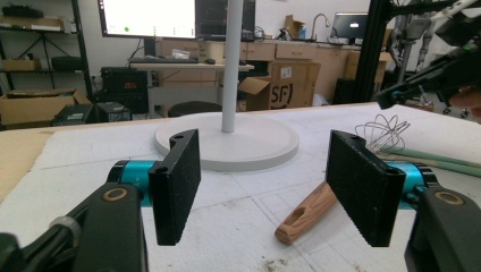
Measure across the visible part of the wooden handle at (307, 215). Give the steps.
True size ≈ 1.7 cm
Opposite edges: (298, 206), (314, 222)
Apparent size = √((314 − 298)² + (222 − 206)²) = 23 px
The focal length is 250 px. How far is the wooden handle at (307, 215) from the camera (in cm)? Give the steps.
Distance = focal length × true size / apparent size = 250 × 1.7 / 23 = 18.5 cm
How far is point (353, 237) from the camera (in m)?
0.188
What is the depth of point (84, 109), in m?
1.522
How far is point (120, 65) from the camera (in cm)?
282.8
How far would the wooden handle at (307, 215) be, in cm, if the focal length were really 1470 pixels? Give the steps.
Distance = focal length × true size / apparent size = 1470 × 1.7 / 23 = 108.7 cm
